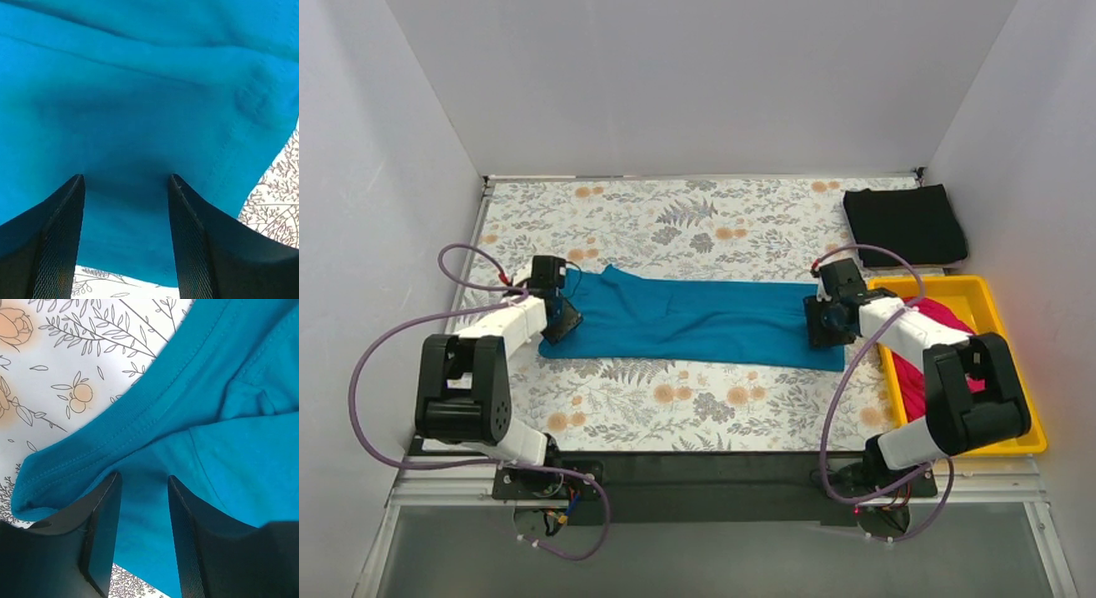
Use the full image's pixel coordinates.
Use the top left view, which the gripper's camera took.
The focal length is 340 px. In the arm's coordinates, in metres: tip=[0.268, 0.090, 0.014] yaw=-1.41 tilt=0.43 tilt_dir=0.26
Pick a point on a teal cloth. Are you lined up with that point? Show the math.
Teal cloth: at (68, 56)
Spot straight below the gripper: (125, 176)
Gap right in the image ~ -0.022 m
Gap up in the image ~ 0.053 m
Image right, in the arm's axes = (cos(yaw), sin(yaw)) = (cos(-1.41), sin(-1.41)) = (0.160, -0.987)
Image up, in the arm's axes = (-sin(yaw), cos(yaw)) = (0.987, 0.160)
Move = gap right * image right + gap up * image up = -0.022 * (0.160, -0.987) + 0.053 * (0.987, 0.160) = (0.049, 0.030) m
Target = tip + move = (0.268, 0.090) + (0.049, 0.030) = (0.317, 0.120) m
Distance to move = sqrt(0.049**2 + 0.030**2) = 0.057 m
Lined up (within 0.02 m)? 0.057 >= 0.02, so no
